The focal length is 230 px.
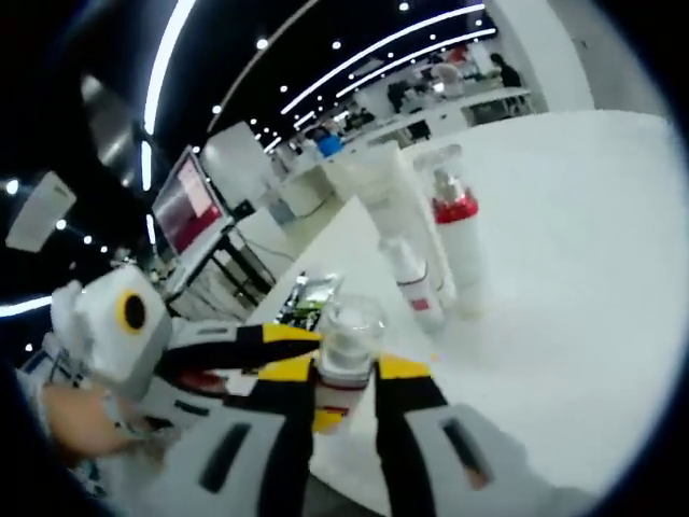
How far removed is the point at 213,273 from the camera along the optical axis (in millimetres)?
1645

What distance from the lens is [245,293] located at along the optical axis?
1638 mm

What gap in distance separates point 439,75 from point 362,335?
465.3cm

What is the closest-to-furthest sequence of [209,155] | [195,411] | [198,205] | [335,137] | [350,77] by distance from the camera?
[195,411]
[198,205]
[335,137]
[209,155]
[350,77]

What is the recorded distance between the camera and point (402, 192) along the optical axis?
17.5cm

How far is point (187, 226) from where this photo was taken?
565mm

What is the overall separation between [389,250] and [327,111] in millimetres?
5423

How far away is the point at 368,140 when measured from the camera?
248.2 cm

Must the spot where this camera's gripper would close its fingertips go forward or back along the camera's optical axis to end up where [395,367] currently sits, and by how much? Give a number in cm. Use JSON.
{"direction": "back", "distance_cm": 3.9}

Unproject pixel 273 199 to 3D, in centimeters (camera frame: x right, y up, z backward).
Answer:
(-140.7, 113.3, -420.9)

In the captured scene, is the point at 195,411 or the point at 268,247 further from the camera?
the point at 268,247

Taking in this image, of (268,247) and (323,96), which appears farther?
(323,96)

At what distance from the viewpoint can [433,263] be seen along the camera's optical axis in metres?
0.211

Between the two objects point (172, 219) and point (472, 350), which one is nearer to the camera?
point (472, 350)

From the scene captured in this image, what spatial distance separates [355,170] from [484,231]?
9.14 inches

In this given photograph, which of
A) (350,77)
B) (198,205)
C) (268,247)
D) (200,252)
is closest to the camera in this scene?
(200,252)

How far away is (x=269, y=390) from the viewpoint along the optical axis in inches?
2.77

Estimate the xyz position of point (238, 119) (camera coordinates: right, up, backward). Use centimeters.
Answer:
(-228.2, 295.3, -376.8)

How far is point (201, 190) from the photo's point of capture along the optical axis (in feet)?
1.618

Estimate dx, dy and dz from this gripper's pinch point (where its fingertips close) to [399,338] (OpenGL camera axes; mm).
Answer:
(51, -38, -113)

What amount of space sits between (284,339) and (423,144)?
1.029m

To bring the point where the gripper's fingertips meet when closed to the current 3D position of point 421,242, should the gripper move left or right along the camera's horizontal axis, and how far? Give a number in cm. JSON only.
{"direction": "right", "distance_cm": 5.8}

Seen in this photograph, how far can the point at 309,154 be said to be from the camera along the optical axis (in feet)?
10.525

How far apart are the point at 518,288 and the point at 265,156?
4.806 metres

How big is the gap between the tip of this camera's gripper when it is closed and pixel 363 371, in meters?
0.031

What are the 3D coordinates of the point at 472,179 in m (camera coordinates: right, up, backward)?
(0.285, 0.175, -0.428)

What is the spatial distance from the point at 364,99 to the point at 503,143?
4865 millimetres
